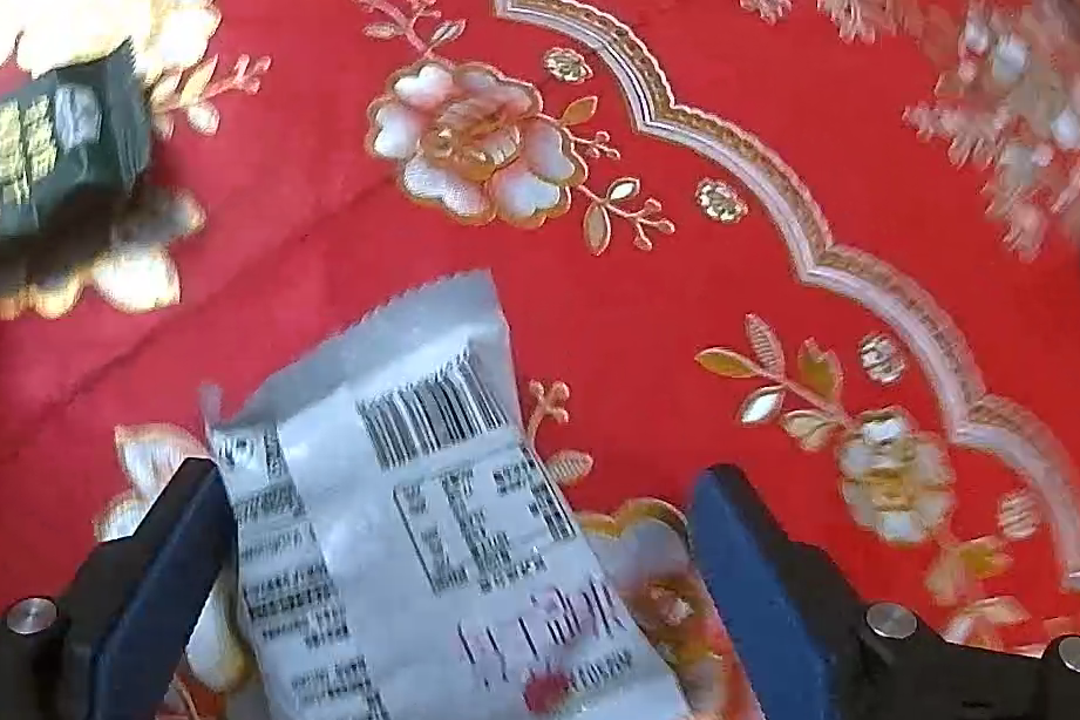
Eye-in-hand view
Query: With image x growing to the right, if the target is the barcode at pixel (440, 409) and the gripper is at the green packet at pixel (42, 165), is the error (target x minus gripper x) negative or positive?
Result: Positive.
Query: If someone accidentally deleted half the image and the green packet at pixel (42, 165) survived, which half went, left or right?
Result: Right.
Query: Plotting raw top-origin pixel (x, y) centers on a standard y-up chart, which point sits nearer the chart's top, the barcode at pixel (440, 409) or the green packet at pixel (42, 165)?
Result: The barcode.
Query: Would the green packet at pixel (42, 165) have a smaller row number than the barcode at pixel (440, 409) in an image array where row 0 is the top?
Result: Yes.
